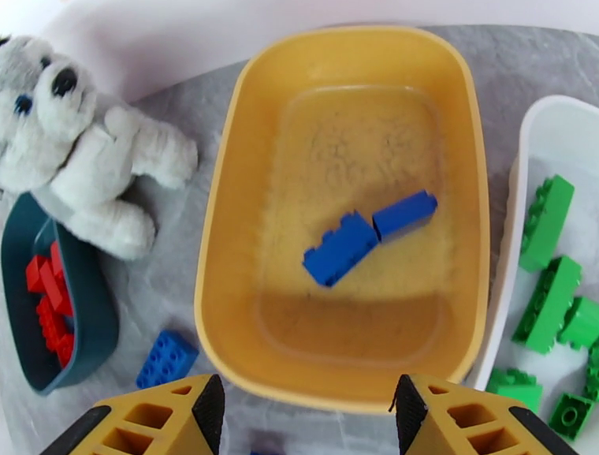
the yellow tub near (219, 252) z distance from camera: 20.5 centimeters
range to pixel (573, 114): 15.3 centimeters
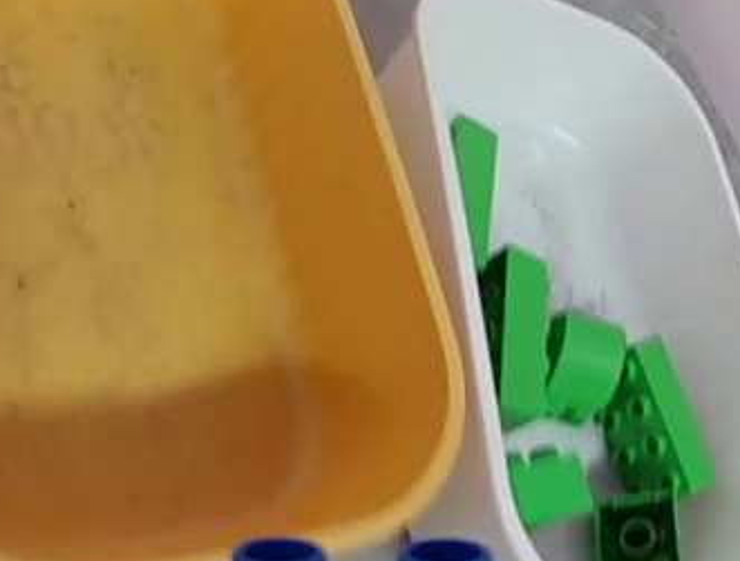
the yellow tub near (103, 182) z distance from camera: 29.4 centimeters
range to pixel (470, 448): 26.1 centimeters
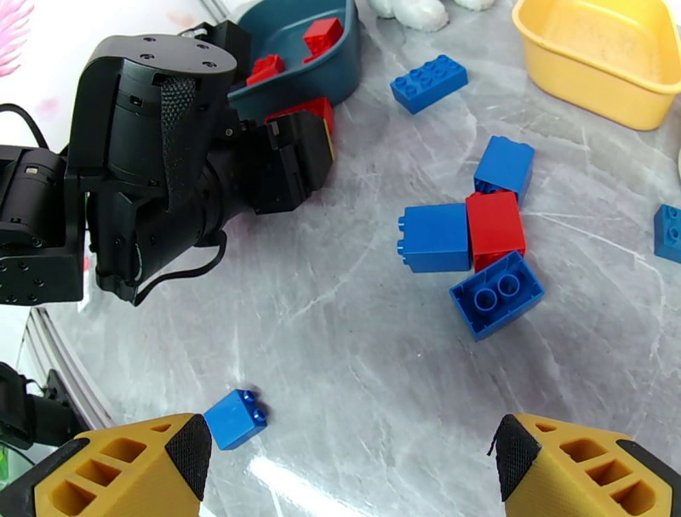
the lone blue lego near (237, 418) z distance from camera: 22.0 centimeters
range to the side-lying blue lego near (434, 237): 20.5 centimeters
